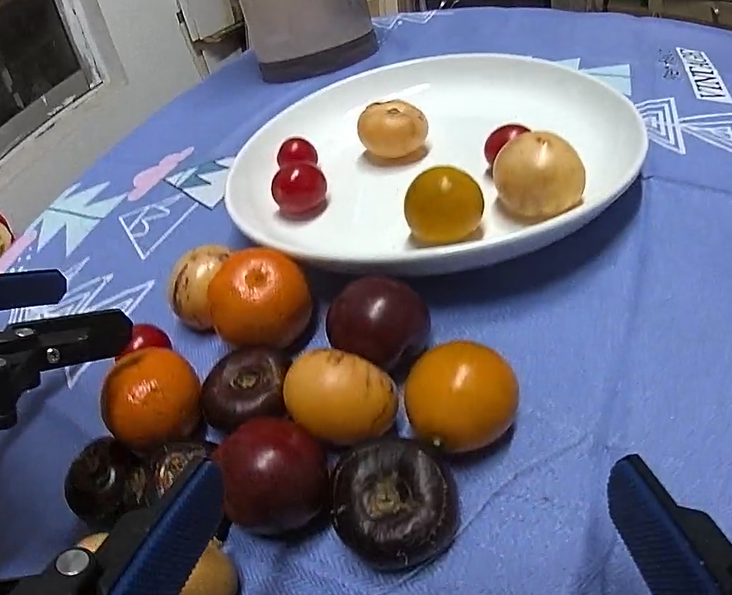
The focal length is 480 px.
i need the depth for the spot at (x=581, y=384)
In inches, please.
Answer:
6.6
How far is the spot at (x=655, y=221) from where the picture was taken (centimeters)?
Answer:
22.2
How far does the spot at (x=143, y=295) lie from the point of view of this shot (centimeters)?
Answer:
28.6
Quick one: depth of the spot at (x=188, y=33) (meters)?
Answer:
1.404
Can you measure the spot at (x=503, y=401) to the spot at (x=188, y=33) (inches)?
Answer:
67.3
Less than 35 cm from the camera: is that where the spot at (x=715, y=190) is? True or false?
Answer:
True.
